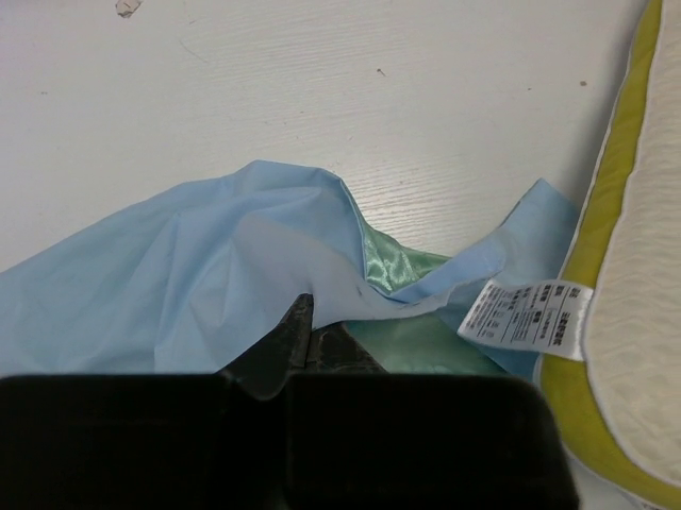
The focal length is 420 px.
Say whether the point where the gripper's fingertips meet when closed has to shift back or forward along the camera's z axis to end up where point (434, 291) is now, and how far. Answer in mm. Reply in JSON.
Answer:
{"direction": "forward", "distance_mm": 202}

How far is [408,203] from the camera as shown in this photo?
406 millimetres

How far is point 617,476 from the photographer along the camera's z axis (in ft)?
0.822

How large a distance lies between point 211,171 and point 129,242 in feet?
0.336

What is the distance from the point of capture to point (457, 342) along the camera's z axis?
36.3 centimetres

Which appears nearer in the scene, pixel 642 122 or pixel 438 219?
pixel 642 122

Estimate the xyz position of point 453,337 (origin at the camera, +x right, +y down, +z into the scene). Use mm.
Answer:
(106, 68, 364)

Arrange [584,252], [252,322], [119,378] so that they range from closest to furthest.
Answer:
[119,378] → [584,252] → [252,322]

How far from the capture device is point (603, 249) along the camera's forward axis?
287mm

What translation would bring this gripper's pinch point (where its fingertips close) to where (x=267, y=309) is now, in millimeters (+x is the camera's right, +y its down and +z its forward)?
(-51, 27, 212)

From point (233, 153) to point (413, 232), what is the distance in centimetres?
19.2

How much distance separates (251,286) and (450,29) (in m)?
0.327

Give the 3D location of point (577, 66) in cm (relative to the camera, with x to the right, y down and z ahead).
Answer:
(24.9, -19.6, 42.0)

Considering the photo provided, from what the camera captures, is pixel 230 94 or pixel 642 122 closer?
pixel 642 122

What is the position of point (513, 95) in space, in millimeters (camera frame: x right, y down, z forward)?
(182, -165, 417)

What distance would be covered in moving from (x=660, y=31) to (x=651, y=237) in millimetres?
206

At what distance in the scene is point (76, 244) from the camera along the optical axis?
0.388m

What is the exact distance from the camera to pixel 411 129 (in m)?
0.413

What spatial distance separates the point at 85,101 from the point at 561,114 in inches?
18.80

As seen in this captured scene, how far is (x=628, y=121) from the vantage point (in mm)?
333

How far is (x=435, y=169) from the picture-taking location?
41.0 cm

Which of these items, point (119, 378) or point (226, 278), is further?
point (226, 278)

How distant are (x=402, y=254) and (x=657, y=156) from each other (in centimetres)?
20.7

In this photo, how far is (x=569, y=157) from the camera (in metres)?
0.411

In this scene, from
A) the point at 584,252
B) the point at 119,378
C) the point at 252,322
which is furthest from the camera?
the point at 252,322

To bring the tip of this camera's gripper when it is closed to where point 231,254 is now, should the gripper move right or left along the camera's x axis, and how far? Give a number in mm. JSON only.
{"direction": "left", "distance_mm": 86}

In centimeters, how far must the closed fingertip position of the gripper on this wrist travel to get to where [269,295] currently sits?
21.8
